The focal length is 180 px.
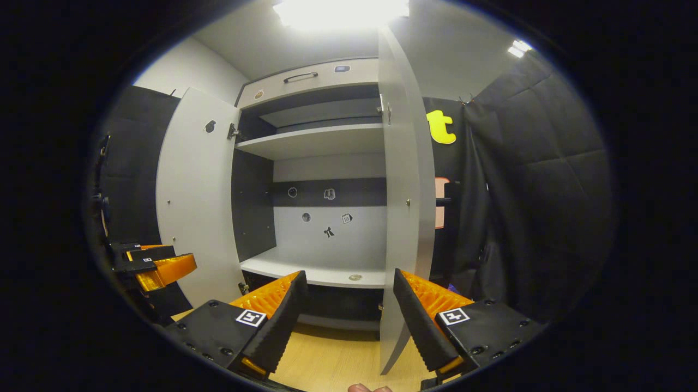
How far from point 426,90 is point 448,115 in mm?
276

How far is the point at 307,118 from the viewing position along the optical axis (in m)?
0.619

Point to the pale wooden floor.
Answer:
(328, 359)

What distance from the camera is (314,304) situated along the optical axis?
1.827 ft

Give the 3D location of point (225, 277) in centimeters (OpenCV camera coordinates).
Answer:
(-39.6, 28.1, 39.4)

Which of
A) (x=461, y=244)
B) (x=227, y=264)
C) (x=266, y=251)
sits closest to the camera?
(x=227, y=264)

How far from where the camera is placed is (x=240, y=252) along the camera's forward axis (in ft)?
1.641

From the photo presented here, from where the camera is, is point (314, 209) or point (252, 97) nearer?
point (252, 97)

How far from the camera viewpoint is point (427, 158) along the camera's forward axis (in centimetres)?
13.3

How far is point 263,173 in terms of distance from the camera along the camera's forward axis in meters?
0.645

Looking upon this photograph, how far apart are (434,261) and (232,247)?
38.79 inches

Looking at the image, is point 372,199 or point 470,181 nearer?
point 372,199

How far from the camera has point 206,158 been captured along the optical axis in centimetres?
35.6

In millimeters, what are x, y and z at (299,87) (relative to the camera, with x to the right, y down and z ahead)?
(-152, -377, 399)

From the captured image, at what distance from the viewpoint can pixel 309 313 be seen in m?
0.546

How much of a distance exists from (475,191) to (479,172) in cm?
13.4

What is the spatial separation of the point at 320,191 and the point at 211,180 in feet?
1.397

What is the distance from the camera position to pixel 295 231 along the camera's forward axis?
71.7 cm
